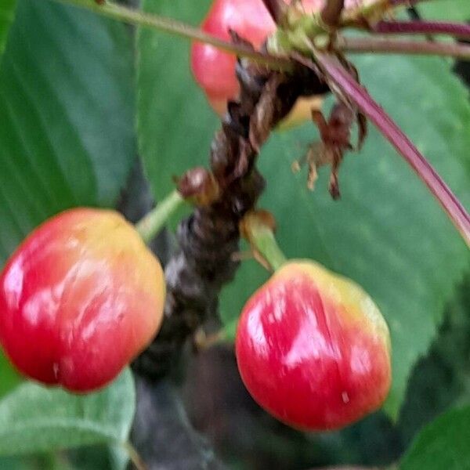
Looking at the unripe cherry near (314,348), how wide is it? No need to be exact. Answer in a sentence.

The physical width of the unripe cherry near (314,348) comes out to 2 cm.

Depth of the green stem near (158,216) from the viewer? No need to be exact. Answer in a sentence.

Measured from the camera, the green stem near (158,216) is 15 cm away.

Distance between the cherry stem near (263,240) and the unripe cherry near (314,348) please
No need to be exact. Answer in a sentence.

The real-world distance between the cherry stem near (263,240) and the unripe cherry near (314,348) is approximately 3 cm.

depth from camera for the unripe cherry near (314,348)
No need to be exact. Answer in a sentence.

Looking through the camera, the unripe cherry near (314,348) is about 13 cm away.

